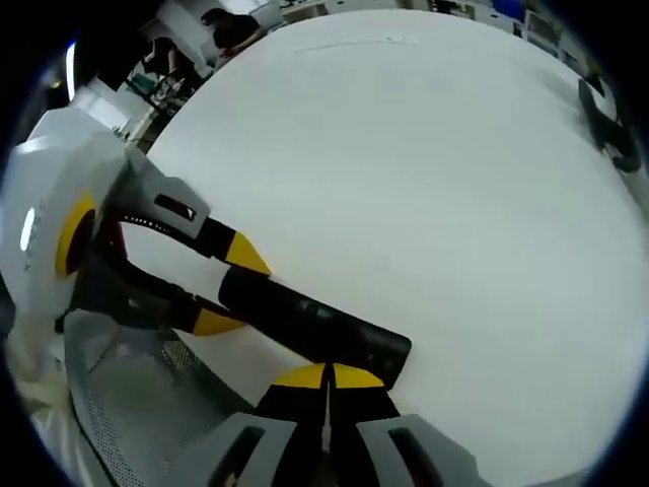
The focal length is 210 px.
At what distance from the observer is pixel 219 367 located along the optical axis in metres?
0.166

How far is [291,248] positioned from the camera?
171 millimetres

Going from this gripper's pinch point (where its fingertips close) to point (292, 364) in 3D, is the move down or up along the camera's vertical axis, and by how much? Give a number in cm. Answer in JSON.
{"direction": "down", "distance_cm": 2.1}

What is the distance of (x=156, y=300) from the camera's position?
0.315 feet

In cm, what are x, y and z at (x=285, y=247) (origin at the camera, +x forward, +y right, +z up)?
(17.4, -3.3, 1.2)

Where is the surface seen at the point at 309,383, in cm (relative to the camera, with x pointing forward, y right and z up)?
(8.2, -0.7, -5.2)

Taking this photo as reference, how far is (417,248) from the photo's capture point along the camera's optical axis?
5.49 inches

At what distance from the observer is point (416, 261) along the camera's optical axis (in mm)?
137

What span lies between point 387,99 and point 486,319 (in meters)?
0.235

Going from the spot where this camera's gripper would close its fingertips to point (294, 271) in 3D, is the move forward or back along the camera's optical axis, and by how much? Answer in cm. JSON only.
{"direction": "forward", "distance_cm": 3.8}

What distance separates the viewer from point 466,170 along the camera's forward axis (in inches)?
5.43

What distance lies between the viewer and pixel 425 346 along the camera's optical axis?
122mm

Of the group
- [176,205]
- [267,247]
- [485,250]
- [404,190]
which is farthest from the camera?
[267,247]

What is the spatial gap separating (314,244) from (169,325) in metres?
0.121

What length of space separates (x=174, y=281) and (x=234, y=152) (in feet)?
0.600

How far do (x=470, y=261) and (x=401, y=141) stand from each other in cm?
12.0

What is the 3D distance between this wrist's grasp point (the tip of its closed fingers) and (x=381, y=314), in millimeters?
34

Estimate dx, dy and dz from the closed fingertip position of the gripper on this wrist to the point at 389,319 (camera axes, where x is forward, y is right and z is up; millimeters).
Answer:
(6, 31, 18)

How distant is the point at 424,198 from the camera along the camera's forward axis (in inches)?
5.73

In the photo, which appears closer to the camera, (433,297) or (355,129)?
(433,297)

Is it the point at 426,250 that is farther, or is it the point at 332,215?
the point at 332,215

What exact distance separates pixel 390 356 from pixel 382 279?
2.05 inches

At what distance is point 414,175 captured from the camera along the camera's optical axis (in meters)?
0.153

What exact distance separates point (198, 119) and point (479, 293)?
0.584m

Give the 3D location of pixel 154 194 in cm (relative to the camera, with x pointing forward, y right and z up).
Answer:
(8.4, -9.2, 3.7)

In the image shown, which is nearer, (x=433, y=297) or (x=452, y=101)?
(x=433, y=297)

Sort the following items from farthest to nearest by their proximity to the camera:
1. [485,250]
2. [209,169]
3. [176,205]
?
[209,169], [485,250], [176,205]
